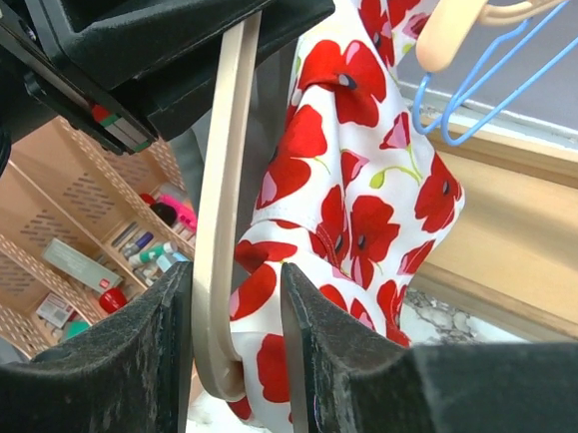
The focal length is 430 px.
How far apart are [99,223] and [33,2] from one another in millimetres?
628

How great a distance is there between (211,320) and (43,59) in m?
0.09

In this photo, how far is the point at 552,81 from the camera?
0.62 m

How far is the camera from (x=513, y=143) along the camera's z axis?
59.7 centimetres

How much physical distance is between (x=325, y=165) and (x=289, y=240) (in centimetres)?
4.5

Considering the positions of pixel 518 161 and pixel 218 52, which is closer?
pixel 218 52

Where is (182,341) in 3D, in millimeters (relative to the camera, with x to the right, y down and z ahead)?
(-28, 33, 111)

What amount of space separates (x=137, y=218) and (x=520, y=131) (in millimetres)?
626

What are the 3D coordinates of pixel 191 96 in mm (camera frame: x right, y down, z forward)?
(-35, -43, 153)

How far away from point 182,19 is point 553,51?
61.3 cm

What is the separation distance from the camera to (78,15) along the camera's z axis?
0.12 m

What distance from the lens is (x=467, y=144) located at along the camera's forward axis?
2.081 ft

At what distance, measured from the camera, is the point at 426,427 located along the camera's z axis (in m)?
0.03

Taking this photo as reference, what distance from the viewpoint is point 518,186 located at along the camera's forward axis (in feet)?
1.99

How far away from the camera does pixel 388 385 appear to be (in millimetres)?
40

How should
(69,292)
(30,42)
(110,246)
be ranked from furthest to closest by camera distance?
(110,246) → (69,292) → (30,42)

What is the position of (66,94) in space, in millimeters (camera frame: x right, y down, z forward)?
(-71, -39, 133)

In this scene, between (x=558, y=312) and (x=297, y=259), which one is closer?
(x=297, y=259)

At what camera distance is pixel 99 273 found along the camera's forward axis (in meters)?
0.61

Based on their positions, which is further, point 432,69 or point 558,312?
point 558,312

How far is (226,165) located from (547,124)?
68.2cm

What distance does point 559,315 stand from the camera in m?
0.50

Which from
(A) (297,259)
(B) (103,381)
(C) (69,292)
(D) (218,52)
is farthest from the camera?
(C) (69,292)
